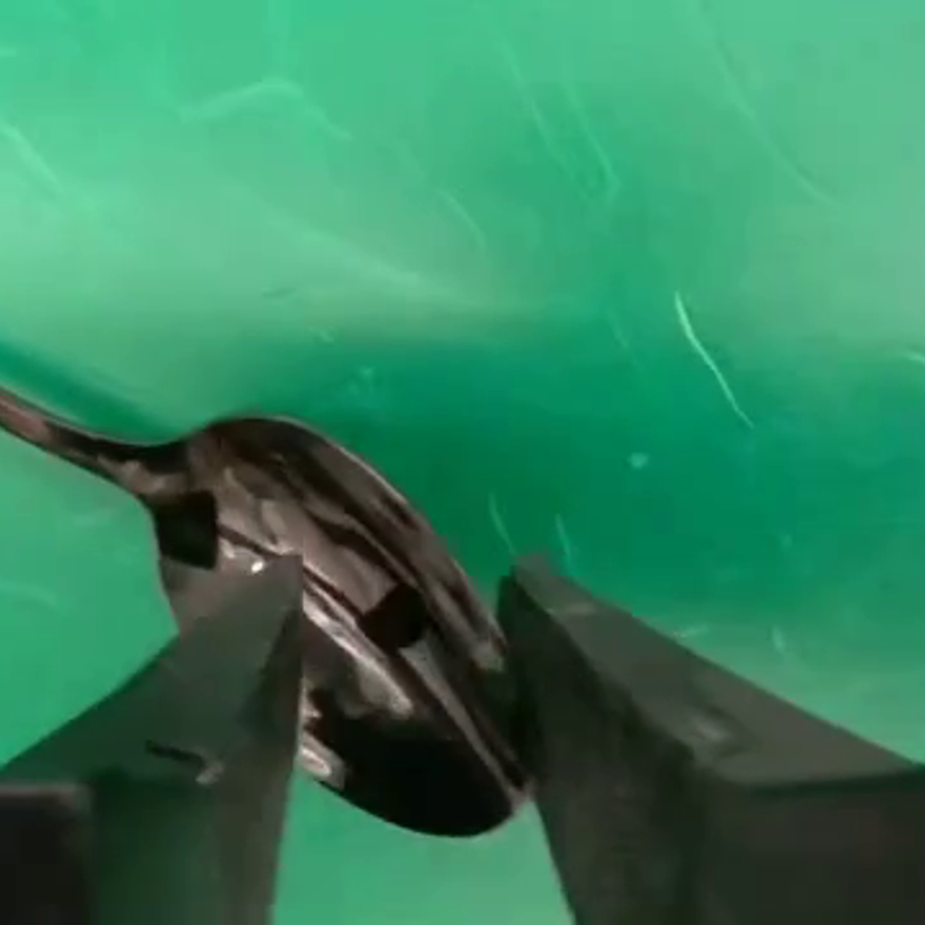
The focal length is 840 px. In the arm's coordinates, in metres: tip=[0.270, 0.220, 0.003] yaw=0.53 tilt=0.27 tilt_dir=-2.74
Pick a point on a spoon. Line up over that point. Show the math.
Spoon: at (255, 492)
Spot straight below the gripper: (421, 598)
Gap right in the picture ≈ -0.021 m
Gap up in the picture ≈ 0.014 m
Picture right, in the arm's axes = (cos(yaw), sin(yaw)) = (cos(0.53), sin(0.53)) = (0.863, 0.506)
Picture up, in the arm's axes = (-sin(yaw), cos(yaw)) = (-0.506, 0.863)
Move = gap right × picture right + gap up × picture up = -0.021 × (0.863, 0.506) + 0.014 × (-0.506, 0.863) = (-0.025, 0.001) m
Goal = tip + move = (0.270, 0.220) + (-0.025, 0.001) = (0.245, 0.221) m
Length of the move = √((-0.025)² + 0.001²) = 0.025 m
Lined up to begin with (within 0.02 m)? 0.025 ≥ 0.02, so no
